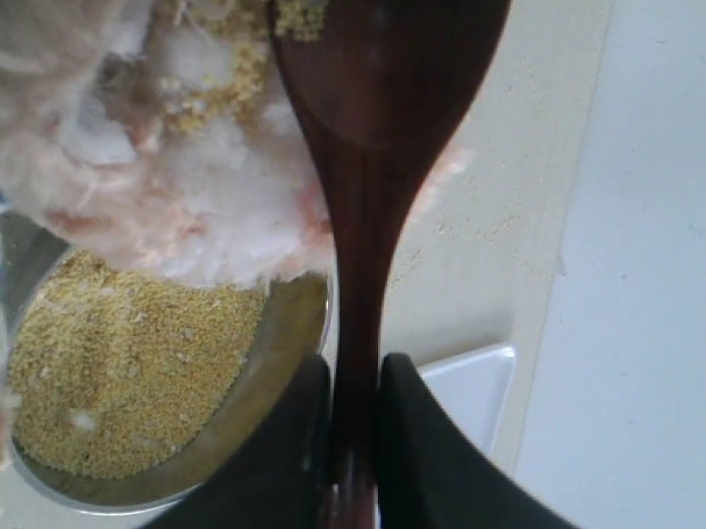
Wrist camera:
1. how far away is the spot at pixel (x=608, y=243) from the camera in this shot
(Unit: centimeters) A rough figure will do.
Maybe 55 cm.
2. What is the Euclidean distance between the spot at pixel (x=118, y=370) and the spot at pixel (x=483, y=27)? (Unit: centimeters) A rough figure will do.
Around 19 cm, point to point.
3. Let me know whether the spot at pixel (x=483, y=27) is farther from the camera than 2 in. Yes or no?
Yes
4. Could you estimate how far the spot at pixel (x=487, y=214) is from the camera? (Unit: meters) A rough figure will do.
It's roughly 0.47 m from the lens.
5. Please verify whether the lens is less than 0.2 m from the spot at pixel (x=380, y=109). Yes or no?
Yes
